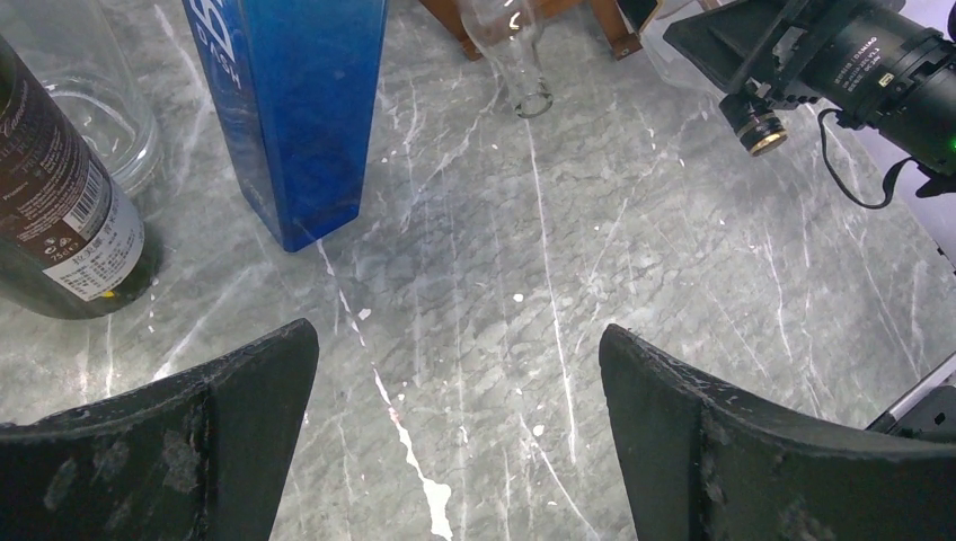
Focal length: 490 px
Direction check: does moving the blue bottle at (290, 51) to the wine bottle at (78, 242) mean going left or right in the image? Left
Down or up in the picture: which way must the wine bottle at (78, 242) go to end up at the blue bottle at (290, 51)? Up
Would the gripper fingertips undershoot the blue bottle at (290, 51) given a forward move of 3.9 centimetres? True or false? True
